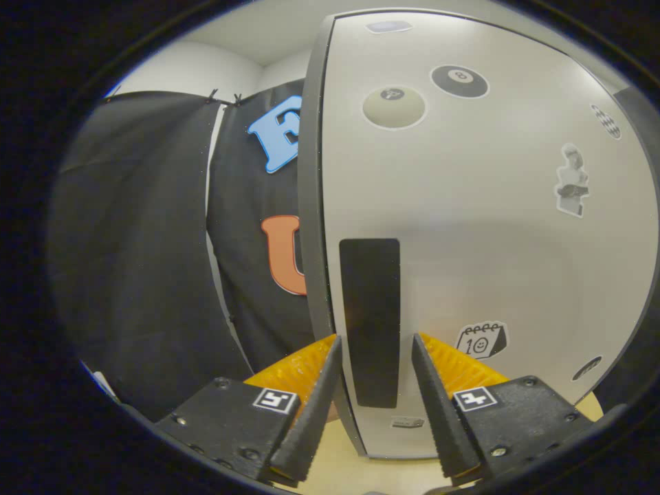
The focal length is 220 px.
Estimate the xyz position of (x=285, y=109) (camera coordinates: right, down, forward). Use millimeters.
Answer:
(-219, -652, 737)

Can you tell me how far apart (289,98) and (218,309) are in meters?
1.034

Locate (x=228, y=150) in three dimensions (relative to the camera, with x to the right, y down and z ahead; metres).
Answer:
(-0.473, -0.481, 0.816)

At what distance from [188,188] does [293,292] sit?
0.634 metres

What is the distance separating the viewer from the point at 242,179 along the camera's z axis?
0.787 meters

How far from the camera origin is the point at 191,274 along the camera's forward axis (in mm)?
715

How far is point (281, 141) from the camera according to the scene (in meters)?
0.745

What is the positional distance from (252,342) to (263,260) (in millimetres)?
414

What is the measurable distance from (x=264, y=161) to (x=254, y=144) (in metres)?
0.131

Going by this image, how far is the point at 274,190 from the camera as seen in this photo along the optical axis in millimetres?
746

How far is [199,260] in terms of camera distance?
750mm

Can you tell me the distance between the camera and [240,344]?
833 millimetres

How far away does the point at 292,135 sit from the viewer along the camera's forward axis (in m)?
0.729

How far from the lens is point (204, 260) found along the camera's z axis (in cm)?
77.0

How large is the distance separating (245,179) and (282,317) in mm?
598

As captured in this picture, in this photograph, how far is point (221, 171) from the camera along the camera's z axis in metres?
0.814

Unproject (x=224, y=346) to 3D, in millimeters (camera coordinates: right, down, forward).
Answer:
(-467, 461, 763)

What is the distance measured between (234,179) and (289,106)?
41.4cm
